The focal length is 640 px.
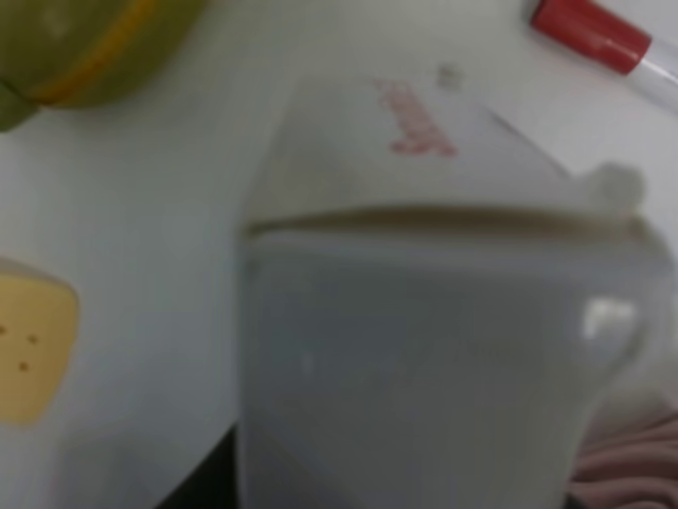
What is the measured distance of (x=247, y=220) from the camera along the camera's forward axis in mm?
231

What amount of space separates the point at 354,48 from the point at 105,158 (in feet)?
0.32

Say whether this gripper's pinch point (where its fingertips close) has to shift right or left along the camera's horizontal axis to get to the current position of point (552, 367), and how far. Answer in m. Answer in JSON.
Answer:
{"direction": "right", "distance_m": 0.076}

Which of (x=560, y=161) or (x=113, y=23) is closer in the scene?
(x=113, y=23)

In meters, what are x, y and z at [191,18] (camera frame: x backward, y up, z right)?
(-0.209, 0.076, -0.048)

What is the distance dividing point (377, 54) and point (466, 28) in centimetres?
3.4

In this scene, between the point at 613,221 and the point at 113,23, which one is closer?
the point at 113,23

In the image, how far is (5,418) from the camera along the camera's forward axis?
0.21 meters

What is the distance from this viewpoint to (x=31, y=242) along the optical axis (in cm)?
22.0

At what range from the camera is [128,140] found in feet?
0.74

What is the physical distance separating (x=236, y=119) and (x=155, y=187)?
0.04 m

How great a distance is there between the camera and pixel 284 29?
0.23 m

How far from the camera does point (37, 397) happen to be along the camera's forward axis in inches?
8.48

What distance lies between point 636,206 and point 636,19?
68mm

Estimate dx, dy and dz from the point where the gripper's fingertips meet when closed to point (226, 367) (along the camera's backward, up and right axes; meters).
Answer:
(-0.105, -0.009, -0.043)

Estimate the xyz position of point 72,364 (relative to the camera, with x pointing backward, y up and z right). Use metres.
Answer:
(-0.219, -0.037, -0.090)

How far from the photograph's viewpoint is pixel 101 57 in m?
0.18

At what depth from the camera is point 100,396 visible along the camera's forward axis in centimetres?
22.0

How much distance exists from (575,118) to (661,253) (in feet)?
0.20

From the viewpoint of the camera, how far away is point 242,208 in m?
0.23

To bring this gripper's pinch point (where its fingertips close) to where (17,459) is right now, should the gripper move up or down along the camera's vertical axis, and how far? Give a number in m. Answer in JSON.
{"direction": "down", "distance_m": 0.038}

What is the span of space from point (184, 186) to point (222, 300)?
42mm

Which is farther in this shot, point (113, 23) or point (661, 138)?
point (661, 138)

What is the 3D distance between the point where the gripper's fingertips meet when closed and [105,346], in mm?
131

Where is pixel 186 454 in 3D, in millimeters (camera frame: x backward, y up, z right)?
(-224, -68, -53)
